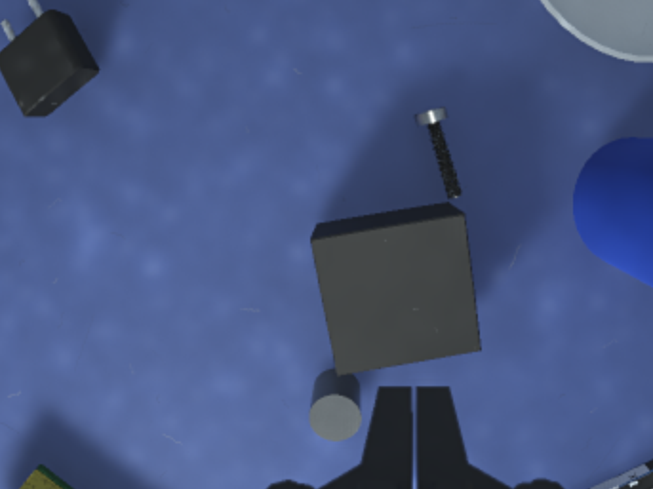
1. Looking at the gripper, is the cylinder off to its left or its right? Return JSON.
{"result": "left"}
2. Left or right: which way must the jaws travel to line up with the plug at pixel [44, 61]? Return JSON.
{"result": "left"}
3. Does the end effector need a leftward or rightward shift to align with the bolt? Return JSON.
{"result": "right"}
